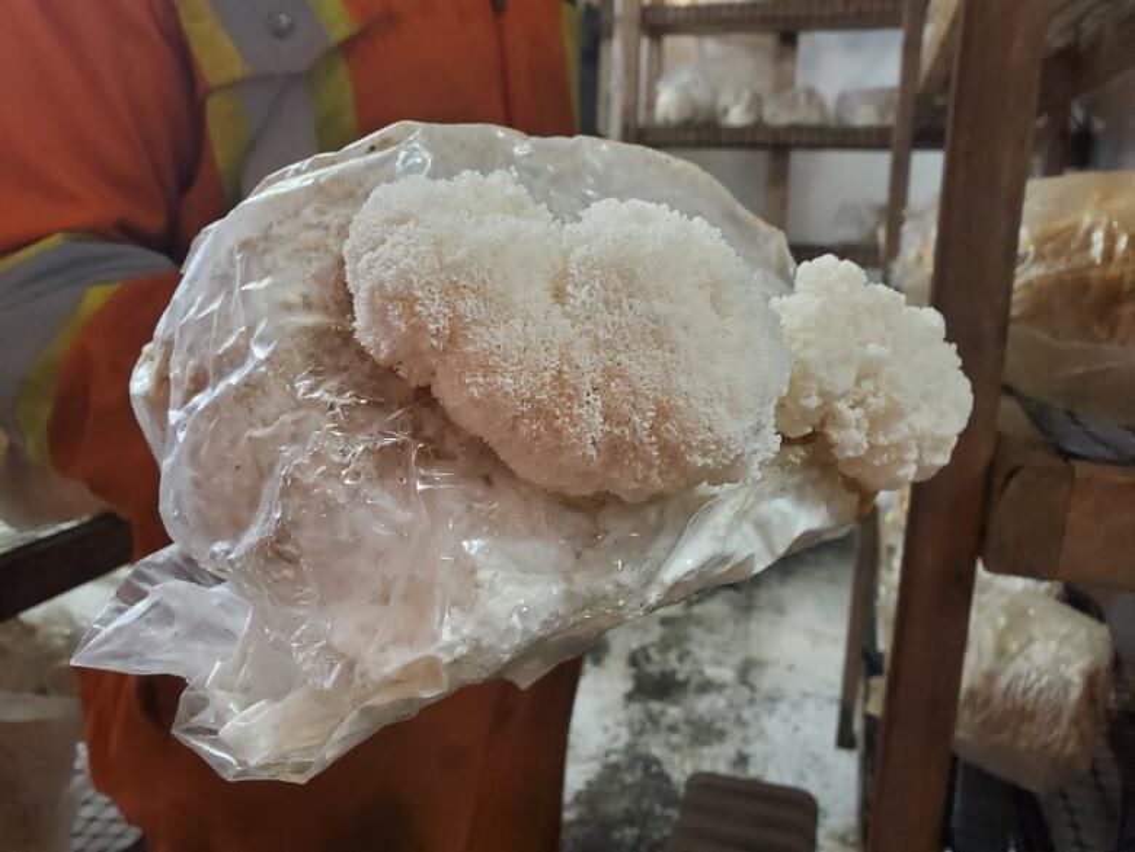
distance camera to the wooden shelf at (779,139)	2.58m
